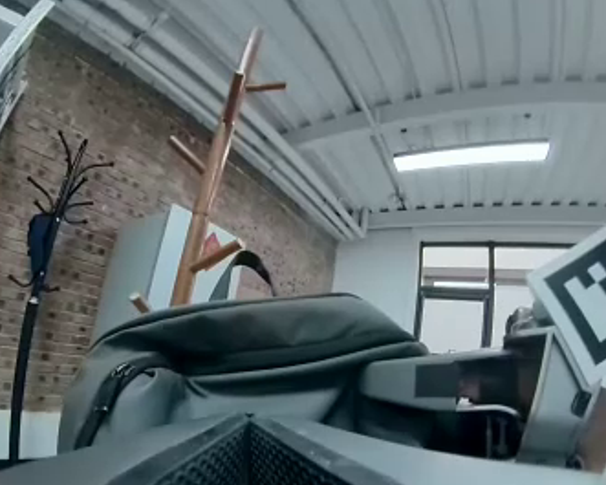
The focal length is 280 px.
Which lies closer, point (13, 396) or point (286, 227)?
point (13, 396)

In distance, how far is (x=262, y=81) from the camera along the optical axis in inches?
80.36

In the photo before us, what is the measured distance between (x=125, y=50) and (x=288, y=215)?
2.097 metres

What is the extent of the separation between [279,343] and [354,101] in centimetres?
238.3

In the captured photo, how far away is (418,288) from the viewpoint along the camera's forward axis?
3513 millimetres

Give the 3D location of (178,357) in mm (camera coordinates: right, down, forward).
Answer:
(-76, 72, 150)

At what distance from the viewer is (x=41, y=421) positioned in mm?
830

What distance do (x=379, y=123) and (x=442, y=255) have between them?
220.4 cm

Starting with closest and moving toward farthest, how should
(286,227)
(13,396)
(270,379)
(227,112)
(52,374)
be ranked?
(270,379), (227,112), (13,396), (52,374), (286,227)

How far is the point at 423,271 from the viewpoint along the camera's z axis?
11.900 feet

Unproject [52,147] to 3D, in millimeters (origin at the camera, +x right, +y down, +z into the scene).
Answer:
(-1267, -562, 1064)

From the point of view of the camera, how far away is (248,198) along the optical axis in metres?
2.418

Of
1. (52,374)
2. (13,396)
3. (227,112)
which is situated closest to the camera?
(227,112)

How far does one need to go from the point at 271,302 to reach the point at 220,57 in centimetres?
222.5

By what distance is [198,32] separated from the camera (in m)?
1.598

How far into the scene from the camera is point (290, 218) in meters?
3.005

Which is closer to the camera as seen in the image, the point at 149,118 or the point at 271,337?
the point at 271,337

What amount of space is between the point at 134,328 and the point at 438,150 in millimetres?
2306

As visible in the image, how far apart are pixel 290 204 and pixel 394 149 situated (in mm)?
1175

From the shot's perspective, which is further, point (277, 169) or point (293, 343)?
point (277, 169)

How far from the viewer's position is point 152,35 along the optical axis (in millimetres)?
1230

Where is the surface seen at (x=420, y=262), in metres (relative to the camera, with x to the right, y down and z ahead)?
(1.546, 0.238, 3.636)

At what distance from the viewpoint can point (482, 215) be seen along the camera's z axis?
10.525 ft
